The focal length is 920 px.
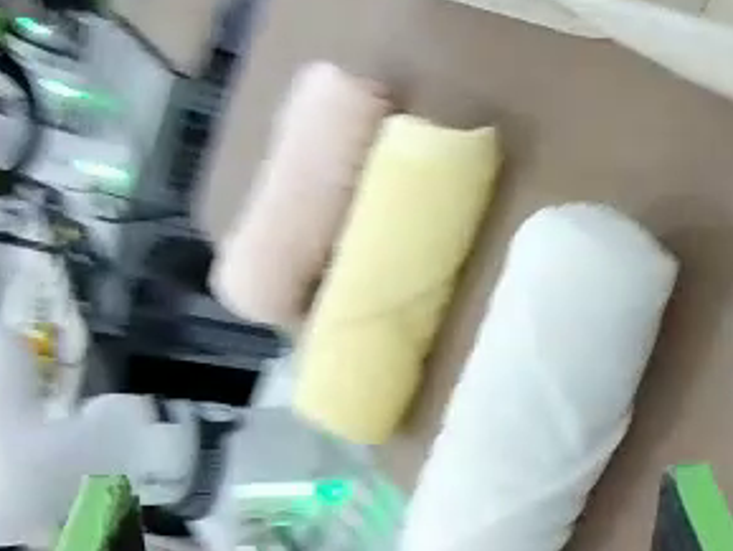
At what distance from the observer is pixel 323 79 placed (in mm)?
694

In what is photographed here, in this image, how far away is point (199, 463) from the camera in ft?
3.012

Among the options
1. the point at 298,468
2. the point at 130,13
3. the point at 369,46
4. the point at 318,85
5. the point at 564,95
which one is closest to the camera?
the point at 564,95

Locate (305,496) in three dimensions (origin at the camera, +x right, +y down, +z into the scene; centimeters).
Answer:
(-6.5, 23.2, 95.4)

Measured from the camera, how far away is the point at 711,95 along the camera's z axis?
17.72 inches

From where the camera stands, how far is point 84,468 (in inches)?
32.77

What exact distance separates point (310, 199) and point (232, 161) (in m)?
0.299

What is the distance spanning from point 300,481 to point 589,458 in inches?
22.53

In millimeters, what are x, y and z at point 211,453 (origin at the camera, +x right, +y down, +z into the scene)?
(-160, 182, 928)

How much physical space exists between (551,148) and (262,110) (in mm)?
465

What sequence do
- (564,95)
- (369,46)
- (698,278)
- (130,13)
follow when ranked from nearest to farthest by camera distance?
(698,278) → (564,95) → (369,46) → (130,13)

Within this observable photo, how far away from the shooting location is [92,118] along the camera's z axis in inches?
96.22

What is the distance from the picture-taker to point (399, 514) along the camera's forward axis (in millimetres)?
859

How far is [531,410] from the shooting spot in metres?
0.424

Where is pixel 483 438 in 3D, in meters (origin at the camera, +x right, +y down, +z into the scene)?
(0.056, 0.079, 0.439)

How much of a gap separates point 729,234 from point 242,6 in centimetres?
154.0

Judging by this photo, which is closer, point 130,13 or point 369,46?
point 369,46

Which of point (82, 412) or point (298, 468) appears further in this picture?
point (298, 468)

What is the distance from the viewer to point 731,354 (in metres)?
0.412

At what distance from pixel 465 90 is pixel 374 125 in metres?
0.093

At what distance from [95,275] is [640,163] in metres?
1.721

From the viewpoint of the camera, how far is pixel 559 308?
16.31 inches

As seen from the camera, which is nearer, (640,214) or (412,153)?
(640,214)
